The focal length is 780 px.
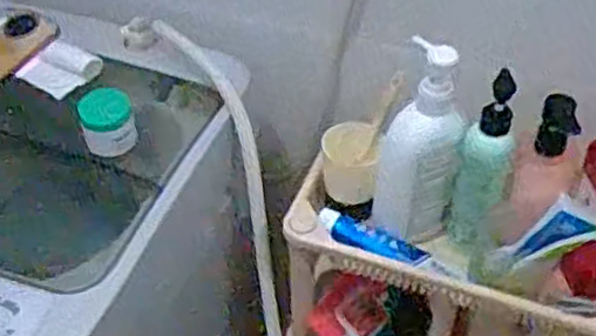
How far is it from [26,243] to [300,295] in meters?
0.366

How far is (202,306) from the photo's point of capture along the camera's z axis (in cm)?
103.8

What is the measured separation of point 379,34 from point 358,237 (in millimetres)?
279

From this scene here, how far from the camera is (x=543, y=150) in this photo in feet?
2.683

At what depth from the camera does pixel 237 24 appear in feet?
3.638

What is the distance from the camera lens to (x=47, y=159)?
2.943 ft

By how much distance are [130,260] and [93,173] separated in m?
0.150

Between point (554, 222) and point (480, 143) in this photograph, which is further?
point (480, 143)

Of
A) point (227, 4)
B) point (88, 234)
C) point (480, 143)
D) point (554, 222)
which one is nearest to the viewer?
point (554, 222)

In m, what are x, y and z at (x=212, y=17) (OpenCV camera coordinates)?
(-0.119, -0.210, 1.094)

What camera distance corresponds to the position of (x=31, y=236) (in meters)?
0.937

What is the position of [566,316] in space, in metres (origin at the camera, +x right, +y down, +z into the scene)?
(0.274, 0.153, 0.828)

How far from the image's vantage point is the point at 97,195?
35.85 inches

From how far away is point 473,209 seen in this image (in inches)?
34.76

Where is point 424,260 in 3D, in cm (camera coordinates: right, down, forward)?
(14.3, 10.5, 90.5)

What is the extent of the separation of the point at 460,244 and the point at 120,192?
0.396 m

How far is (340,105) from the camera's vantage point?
1127 mm

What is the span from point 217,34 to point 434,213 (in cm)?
41.7

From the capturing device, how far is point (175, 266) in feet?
3.347

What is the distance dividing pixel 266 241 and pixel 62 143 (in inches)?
11.72

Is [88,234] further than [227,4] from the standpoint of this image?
No

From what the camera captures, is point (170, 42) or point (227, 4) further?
point (227, 4)

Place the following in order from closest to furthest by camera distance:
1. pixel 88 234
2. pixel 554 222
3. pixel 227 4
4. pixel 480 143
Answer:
pixel 554 222 → pixel 480 143 → pixel 88 234 → pixel 227 4
